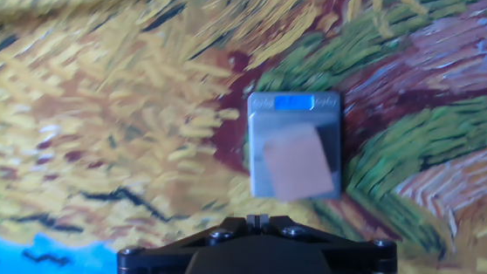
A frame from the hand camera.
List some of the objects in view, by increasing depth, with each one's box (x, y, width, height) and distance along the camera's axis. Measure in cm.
- silver digital scale: [248, 92, 93, 106]; 43.8 cm
- pink sticky note: [263, 124, 70, 78]; 44.0 cm

